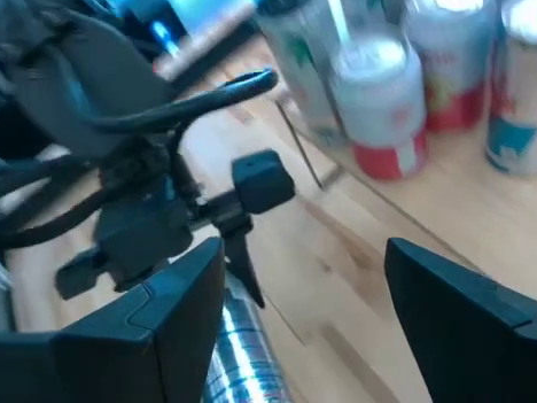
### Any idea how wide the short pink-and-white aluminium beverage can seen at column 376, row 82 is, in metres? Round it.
0.06 m.

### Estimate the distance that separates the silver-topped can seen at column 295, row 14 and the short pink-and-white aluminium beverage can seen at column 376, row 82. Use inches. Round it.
3 in.

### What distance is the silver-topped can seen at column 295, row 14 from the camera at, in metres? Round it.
0.26 m.

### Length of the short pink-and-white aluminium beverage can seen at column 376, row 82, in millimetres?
121 mm.

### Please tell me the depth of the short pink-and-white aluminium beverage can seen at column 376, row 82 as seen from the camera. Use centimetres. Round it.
25 cm.

